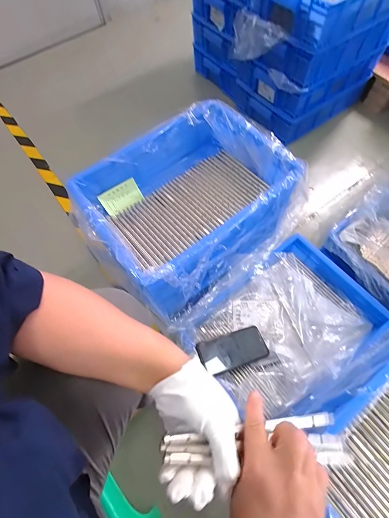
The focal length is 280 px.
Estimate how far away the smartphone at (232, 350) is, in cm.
62.5
